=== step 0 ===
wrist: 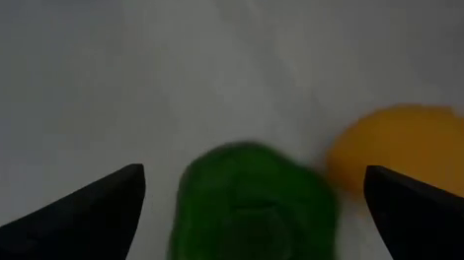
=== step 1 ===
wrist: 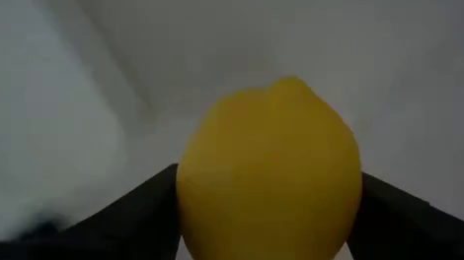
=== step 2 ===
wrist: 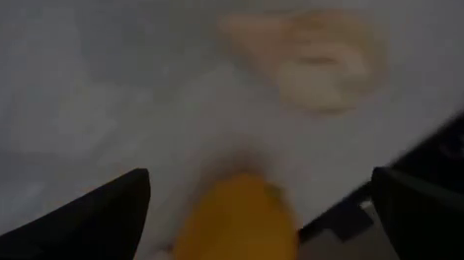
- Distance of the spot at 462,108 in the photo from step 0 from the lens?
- ~19.6 cm.
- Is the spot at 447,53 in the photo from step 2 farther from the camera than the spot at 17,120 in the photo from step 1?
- Nope.
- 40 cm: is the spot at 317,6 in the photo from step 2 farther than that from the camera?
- Nope.
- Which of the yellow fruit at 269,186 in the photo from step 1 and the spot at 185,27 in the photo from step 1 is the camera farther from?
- The spot at 185,27 in the photo from step 1.
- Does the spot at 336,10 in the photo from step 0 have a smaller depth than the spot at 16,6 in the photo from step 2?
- Nope.
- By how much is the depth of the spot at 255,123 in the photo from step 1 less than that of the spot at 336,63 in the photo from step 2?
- 10.0 cm.
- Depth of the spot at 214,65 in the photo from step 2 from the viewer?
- ~16.7 cm.
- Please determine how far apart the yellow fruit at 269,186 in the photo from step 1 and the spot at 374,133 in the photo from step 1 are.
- ~21.5 cm.
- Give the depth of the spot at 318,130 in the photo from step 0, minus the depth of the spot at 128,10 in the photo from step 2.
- 5.6 cm.
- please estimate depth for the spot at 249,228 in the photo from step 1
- ~7.8 cm.
